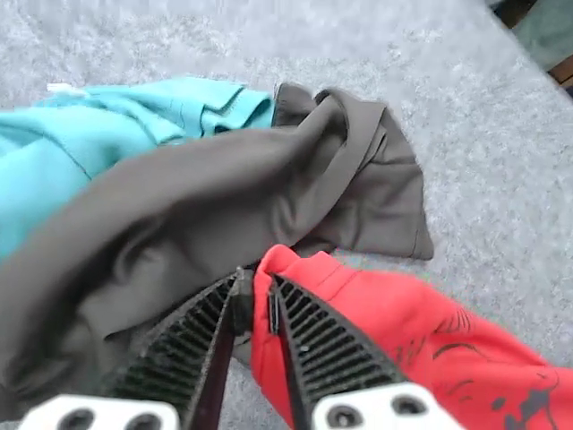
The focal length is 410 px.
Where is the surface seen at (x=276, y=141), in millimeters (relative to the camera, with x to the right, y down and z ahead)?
(-1, -38, 218)

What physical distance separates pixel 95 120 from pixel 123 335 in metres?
0.101

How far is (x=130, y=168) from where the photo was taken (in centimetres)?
18.1

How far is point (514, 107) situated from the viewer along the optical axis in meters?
0.332

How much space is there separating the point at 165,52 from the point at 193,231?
155 millimetres

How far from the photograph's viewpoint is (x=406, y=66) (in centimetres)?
32.2

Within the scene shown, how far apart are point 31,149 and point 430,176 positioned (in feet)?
0.844

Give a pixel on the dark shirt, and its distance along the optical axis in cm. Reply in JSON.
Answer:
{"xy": [225, 198], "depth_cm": 20.5}

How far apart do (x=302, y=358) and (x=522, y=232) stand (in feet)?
0.940

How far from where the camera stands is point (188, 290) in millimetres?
209

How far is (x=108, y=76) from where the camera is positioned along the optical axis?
0.923 ft

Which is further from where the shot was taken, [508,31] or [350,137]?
[508,31]

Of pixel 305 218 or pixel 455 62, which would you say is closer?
pixel 305 218

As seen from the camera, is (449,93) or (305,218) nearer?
(305,218)

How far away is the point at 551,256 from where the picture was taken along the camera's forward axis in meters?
0.315

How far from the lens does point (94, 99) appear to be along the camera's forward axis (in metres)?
0.214

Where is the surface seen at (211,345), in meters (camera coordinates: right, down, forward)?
(-0.016, 0.032, 0.098)

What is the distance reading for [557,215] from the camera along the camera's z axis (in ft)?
1.057
